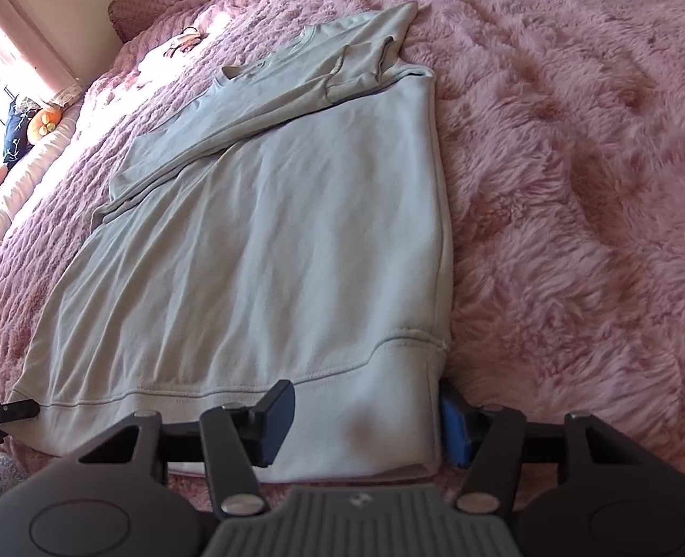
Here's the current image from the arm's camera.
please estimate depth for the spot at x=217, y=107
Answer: About 0.493 m
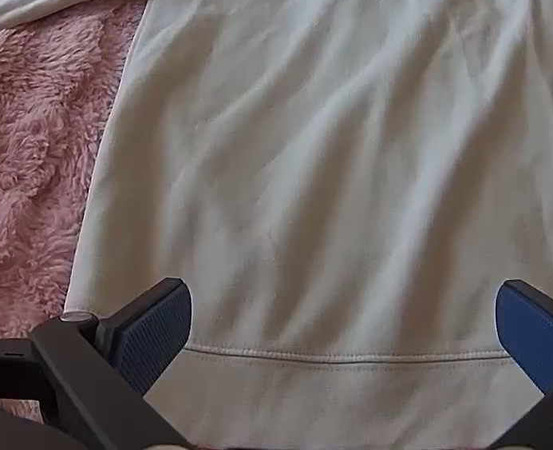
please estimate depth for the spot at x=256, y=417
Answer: About 0.274 m
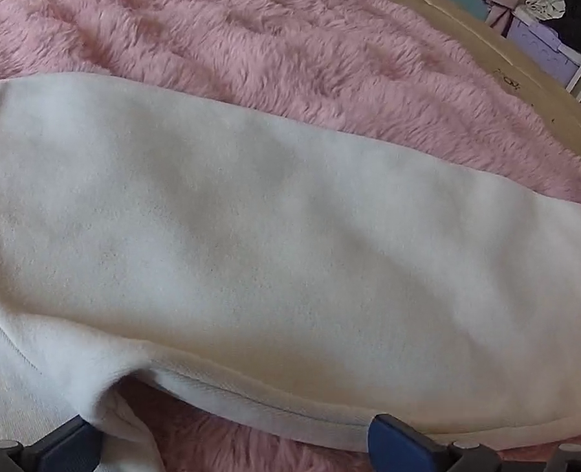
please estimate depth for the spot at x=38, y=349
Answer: About 0.133 m
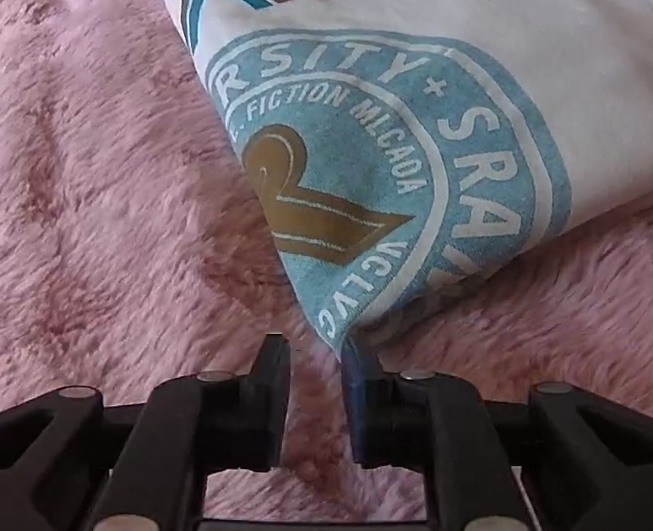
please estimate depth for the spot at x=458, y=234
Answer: About 0.182 m
